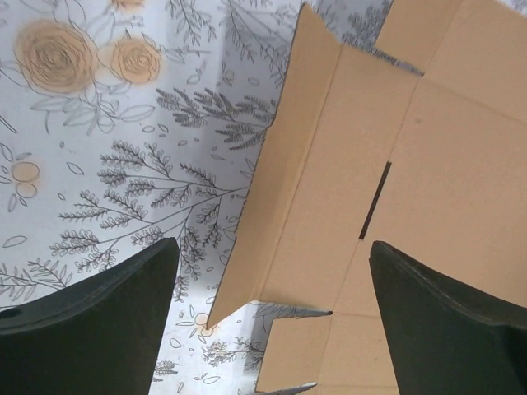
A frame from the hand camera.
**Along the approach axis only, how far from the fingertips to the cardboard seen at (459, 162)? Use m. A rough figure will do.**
I'd say 0.12 m.

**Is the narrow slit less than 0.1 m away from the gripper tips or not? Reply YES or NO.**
NO

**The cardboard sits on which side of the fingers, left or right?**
It's right for the cardboard.

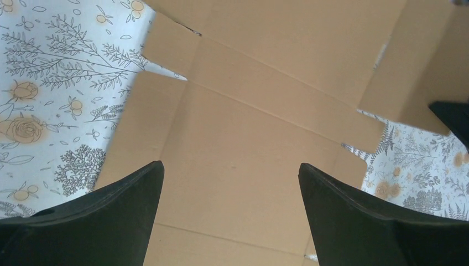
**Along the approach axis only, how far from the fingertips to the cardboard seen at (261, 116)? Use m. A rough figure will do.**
I'd say 0.16 m.

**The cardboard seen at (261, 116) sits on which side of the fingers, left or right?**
It's right for the cardboard seen at (261, 116).

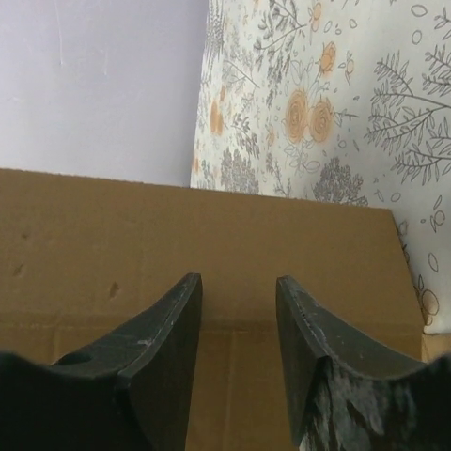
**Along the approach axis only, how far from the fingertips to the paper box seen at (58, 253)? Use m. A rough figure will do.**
I'd say 0.01 m.

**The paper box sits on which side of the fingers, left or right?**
It's left for the paper box.

